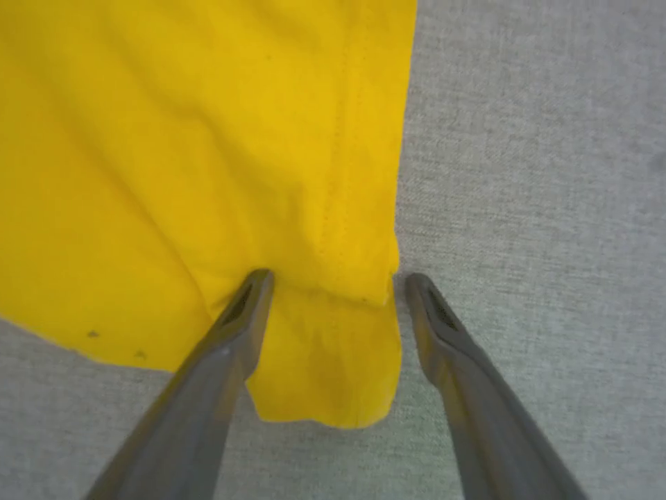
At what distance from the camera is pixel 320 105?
0.100 metres

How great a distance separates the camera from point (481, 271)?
10.5cm

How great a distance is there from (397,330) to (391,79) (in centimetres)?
7.4

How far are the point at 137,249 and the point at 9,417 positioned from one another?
0.218 ft

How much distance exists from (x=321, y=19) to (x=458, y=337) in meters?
0.095

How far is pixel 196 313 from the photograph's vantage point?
0.101 m

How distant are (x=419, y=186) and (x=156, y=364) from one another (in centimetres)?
9.5

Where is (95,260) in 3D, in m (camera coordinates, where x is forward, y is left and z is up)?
(0.098, 0.070, -0.003)

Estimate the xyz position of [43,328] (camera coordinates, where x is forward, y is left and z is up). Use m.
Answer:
(0.098, 0.087, -0.023)

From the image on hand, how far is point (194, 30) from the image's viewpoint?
0.310 feet

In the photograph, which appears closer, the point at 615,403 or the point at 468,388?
the point at 468,388

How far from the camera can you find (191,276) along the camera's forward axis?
0.101 meters

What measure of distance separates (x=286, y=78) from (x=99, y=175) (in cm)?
6.2

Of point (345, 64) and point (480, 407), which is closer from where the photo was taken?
point (480, 407)

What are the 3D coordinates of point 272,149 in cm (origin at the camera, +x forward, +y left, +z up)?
(9.7, 1.7, 2.9)

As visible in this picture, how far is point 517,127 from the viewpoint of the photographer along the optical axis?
0.104 metres

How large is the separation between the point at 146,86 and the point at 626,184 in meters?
0.149

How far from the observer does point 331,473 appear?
0.105 meters

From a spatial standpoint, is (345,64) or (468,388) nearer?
(468,388)

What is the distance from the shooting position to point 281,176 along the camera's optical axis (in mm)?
96

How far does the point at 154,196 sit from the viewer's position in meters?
0.096
